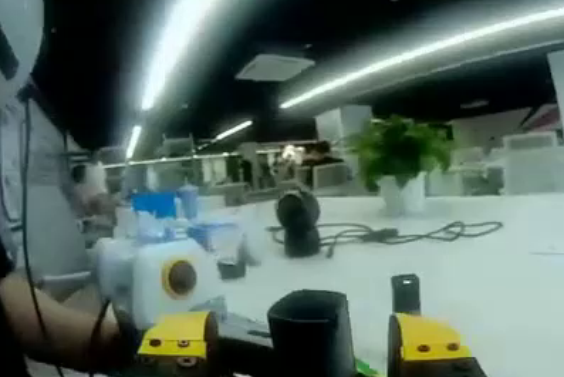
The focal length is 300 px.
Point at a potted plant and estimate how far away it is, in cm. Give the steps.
Location: (397, 150)
Endpoints: (358, 138), (424, 177)
Apparent span = √((424 - 358)² + (177 - 138)²) = 77 px
Physical span ≈ 23.2 cm
Depth = focal length · physical span / apparent span = 300 · 23.2 / 77 = 90.4 cm
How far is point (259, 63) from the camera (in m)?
3.71
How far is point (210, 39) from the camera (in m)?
3.11
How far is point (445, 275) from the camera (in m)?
0.40
